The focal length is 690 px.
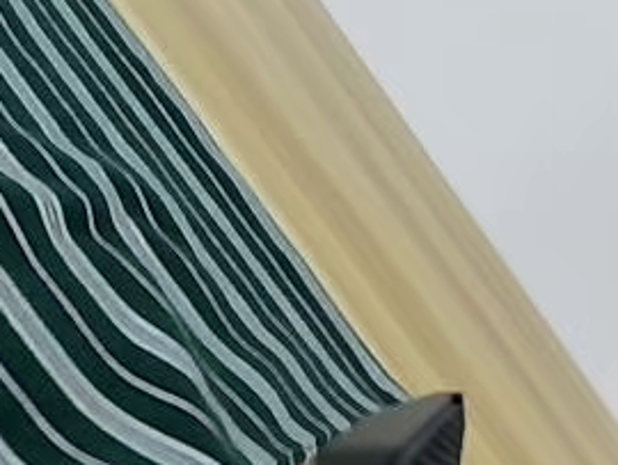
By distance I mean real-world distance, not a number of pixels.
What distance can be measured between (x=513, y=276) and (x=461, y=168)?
11.4 centimetres

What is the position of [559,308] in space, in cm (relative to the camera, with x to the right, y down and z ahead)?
(23.7, 6.8, 63.8)

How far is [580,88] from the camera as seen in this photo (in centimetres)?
62.4

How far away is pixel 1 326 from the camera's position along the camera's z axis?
0.646 feet

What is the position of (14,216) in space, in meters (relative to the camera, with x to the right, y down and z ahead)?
(-0.082, -0.002, 0.233)

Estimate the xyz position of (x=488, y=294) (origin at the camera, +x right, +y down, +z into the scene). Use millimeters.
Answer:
(152, 50, 587)

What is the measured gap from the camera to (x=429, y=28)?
26.44 inches

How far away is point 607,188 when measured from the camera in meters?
0.619

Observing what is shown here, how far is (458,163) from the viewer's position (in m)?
0.668

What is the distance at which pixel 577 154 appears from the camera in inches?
24.72

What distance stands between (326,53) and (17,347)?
48.4cm

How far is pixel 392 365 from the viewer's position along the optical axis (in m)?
0.380

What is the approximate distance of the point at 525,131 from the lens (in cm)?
64.3

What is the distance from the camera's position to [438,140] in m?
0.675
